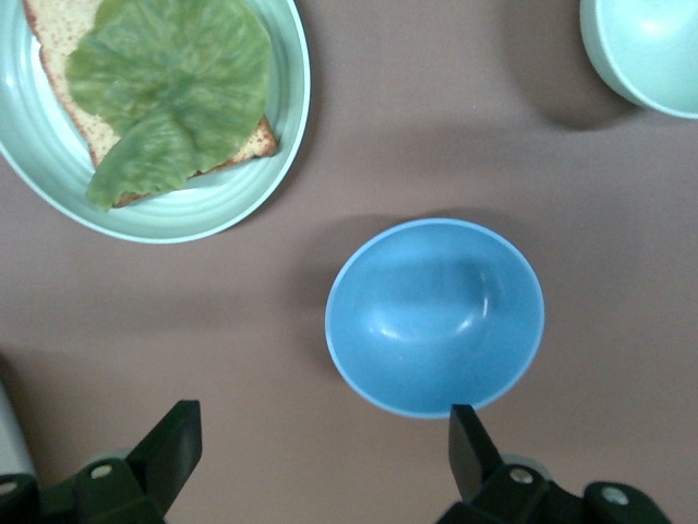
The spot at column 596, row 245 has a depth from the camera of 30.2 centimeters.
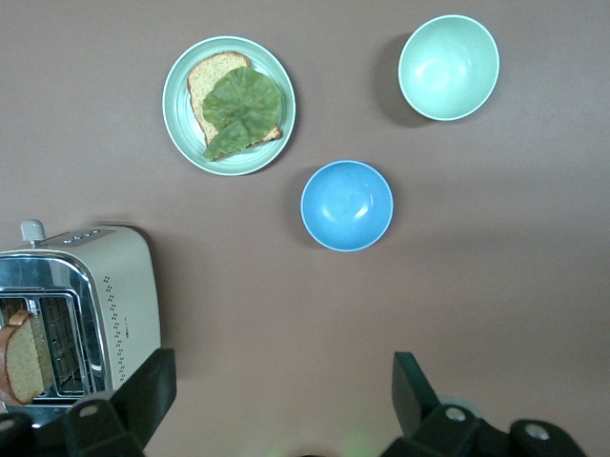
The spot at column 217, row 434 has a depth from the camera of 70.0 centimeters.
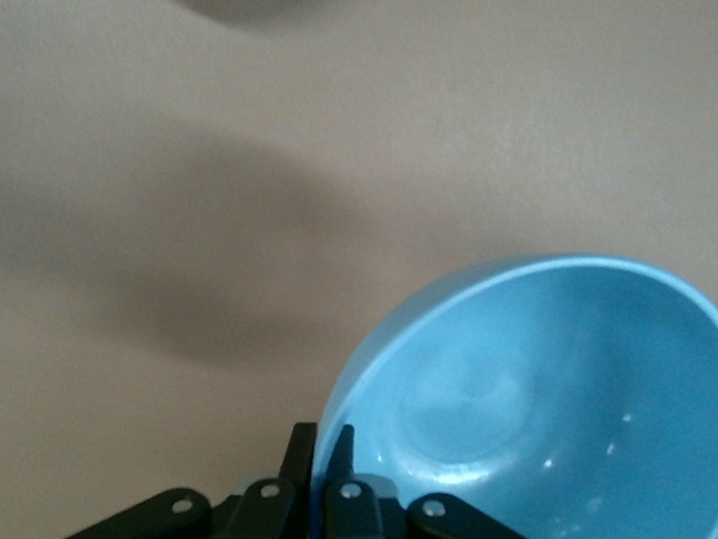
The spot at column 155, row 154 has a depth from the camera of 27.2 centimeters.
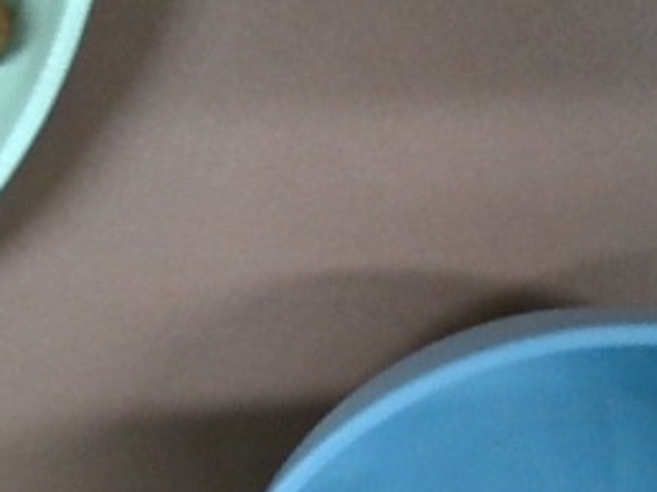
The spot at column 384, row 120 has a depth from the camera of 18.6 centimeters.
